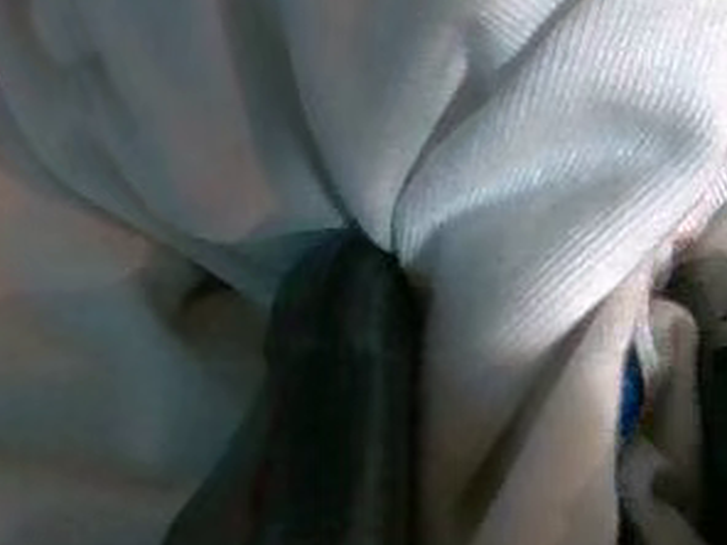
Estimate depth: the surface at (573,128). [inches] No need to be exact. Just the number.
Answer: 3
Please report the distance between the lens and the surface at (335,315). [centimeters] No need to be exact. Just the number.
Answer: 7
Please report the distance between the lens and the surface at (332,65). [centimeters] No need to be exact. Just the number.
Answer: 7
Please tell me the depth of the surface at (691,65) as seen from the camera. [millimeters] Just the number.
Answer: 65
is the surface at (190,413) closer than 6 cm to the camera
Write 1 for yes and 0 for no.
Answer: 0
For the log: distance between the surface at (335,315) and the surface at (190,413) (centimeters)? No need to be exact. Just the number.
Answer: 3
